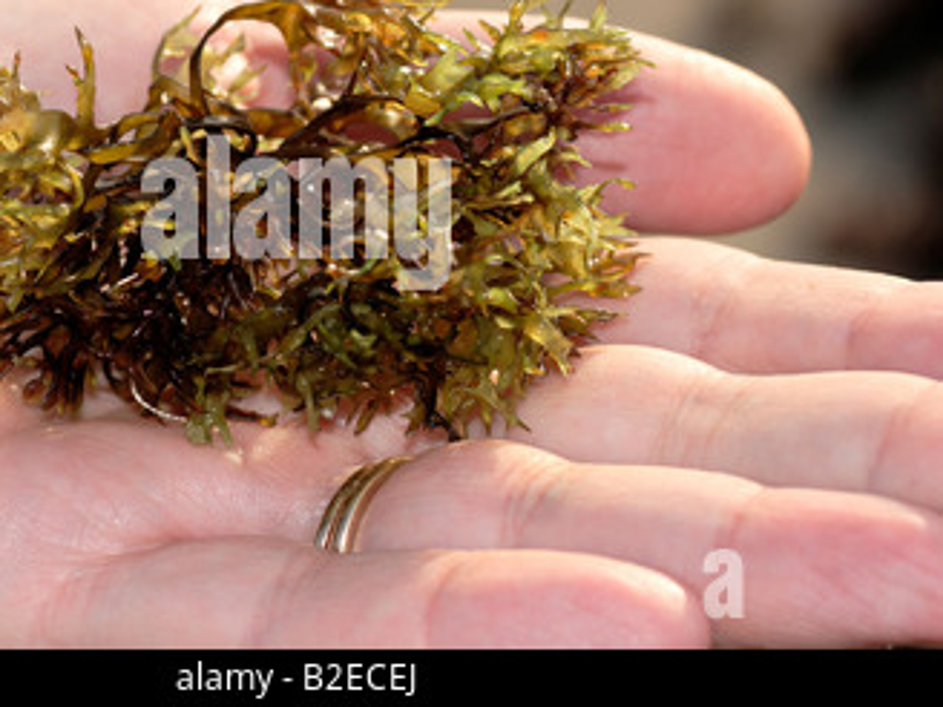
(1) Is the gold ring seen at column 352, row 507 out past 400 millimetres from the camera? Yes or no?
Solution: no
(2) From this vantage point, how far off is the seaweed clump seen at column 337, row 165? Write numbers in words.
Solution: two hundred sixty-eight millimetres
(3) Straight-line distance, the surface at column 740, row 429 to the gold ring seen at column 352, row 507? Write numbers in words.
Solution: forty-eight millimetres
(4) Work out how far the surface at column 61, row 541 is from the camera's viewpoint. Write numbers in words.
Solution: two hundred fifty millimetres
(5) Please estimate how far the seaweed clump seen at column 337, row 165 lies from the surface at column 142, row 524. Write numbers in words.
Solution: fifty-two millimetres
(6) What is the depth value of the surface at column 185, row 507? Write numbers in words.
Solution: two hundred fifty-seven millimetres
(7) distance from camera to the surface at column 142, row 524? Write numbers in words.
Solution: two hundred fifty-four millimetres
